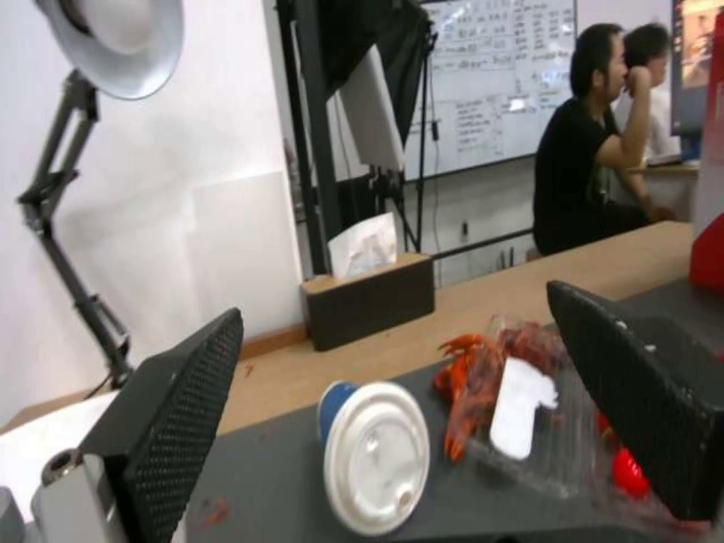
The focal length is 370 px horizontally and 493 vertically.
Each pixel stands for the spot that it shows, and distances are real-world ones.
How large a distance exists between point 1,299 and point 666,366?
86.8 centimetres

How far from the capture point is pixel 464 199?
7.534 ft

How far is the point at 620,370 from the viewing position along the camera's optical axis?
82 mm

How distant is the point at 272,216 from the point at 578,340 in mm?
636

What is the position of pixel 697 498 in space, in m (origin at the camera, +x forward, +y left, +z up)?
(0.067, -0.061, -0.030)

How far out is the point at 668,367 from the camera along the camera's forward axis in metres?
0.072

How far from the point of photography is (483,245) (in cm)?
217.6

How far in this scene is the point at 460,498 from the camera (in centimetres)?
33.3

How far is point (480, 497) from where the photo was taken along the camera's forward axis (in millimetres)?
331

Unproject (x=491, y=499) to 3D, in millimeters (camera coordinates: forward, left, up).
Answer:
(327, -116, -150)

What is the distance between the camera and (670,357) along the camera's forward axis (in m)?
0.074

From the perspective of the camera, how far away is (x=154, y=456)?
74 millimetres

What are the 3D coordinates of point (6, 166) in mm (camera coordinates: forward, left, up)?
(599, 590, 138)

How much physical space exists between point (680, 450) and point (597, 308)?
0.031 meters

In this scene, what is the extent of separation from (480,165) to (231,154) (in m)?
1.899

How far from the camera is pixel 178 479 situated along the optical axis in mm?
81
